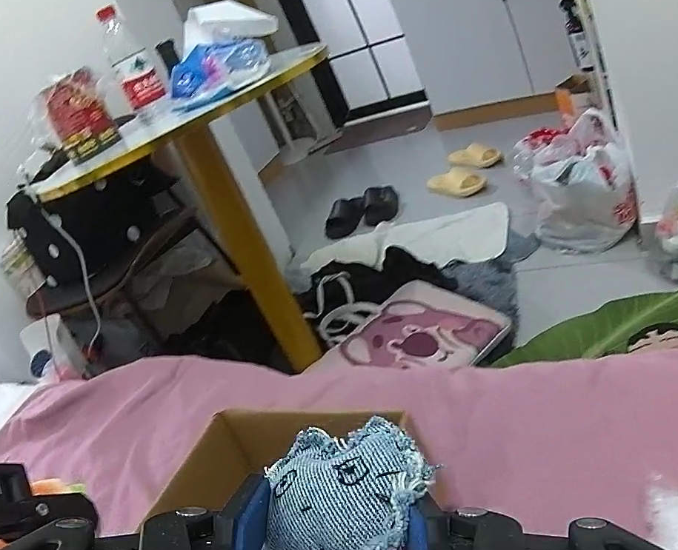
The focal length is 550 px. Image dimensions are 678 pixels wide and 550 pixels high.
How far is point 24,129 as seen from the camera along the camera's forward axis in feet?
4.48

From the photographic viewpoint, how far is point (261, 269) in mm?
1068

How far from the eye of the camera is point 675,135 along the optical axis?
108.4 cm

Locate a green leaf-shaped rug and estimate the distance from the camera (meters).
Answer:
(636, 326), 1.024 meters

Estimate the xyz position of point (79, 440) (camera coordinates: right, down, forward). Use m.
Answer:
(-0.311, 0.189, 0.586)

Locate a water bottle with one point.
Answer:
(129, 59)

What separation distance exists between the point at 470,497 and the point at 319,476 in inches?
10.14

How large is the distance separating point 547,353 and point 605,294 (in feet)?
0.75

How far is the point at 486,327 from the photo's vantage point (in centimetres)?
110.5

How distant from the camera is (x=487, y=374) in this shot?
0.43 meters

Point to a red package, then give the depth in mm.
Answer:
(81, 115), 805 mm

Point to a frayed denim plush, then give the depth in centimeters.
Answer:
(344, 507), 12.0 centimeters

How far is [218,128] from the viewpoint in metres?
1.67

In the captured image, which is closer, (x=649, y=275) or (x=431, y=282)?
(x=649, y=275)

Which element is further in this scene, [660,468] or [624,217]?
[624,217]

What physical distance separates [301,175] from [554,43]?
53.30 inches

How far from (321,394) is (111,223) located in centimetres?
98.5

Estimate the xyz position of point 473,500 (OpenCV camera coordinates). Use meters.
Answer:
(0.091, 0.148, 0.338)

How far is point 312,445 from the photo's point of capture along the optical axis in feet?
0.43

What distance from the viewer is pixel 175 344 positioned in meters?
1.42

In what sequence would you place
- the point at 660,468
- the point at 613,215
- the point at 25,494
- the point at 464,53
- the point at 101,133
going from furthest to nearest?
the point at 464,53
the point at 613,215
the point at 101,133
the point at 660,468
the point at 25,494
